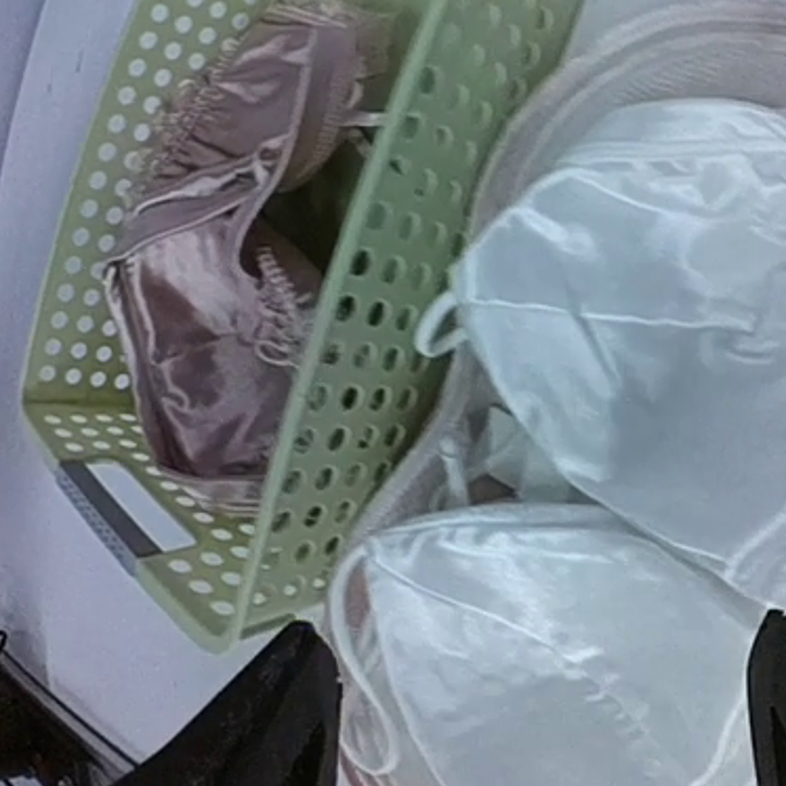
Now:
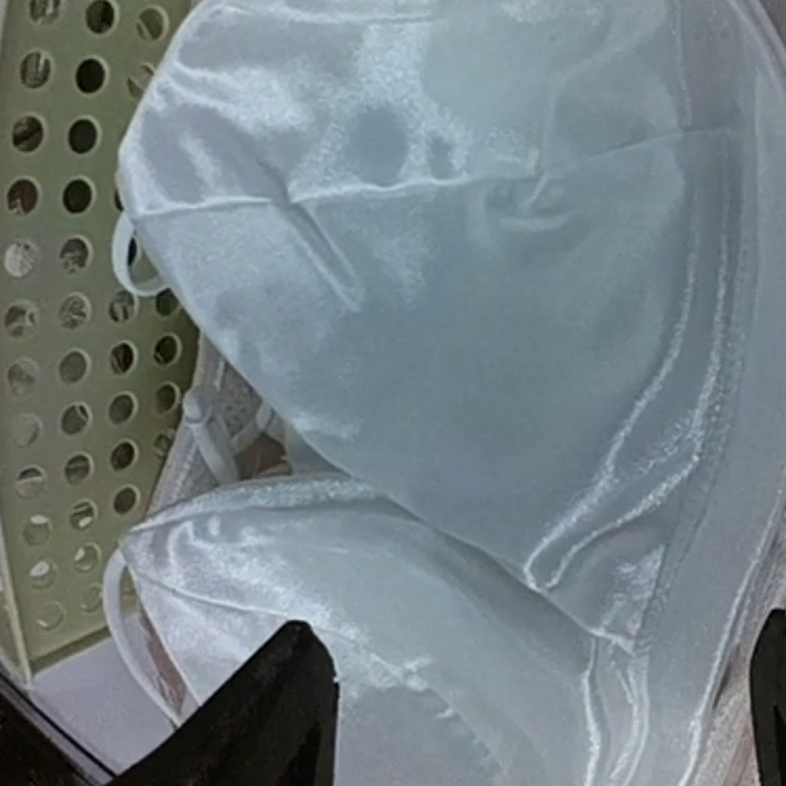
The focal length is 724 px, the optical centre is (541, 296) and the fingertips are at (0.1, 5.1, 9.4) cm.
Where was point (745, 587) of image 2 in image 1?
out of view
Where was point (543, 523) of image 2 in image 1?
[744, 541]
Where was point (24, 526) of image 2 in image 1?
[276, 517]
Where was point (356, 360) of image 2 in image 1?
[612, 427]
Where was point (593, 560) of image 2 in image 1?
[772, 562]
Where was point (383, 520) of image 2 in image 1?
[617, 536]
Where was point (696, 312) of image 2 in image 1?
out of view
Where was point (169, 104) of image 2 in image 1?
[513, 231]
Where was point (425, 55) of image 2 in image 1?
[696, 243]
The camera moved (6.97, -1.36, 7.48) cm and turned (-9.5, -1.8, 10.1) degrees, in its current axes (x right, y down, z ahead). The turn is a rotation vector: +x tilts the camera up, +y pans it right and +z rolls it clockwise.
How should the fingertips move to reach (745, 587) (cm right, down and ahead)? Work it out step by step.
Same point in image 1: out of view, so can't triangulate
Depth: about 11.1 cm
Right of the camera: about 3.4 cm
Down from the camera: about 4.9 cm
From the fingertips = (right, down, depth) - fingertips = (3.4, 4.9, 11.1) - (0.1, 5.1, 9.4) = (3.3, -0.2, 1.7) cm
Between the fingers? no
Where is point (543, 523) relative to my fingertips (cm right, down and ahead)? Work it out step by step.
Same point in image 1: (744, 541)
Lens distortion: too large to triangulate
Depth: about 11.8 cm
Right of the camera = (x - centre x) * depth / focal length = (543 - 541) * 11.8 / 724 = 0.0 cm
Down from the camera = (y - centre y) * depth / focal length = (523 - 296) * 11.8 / 724 = 3.7 cm
From the fingertips = (right, down, depth) - fingertips = (0.0, 3.7, 11.8) - (0.1, 5.1, 9.4) = (-0.1, -1.4, 2.4) cm
Between the fingers? no
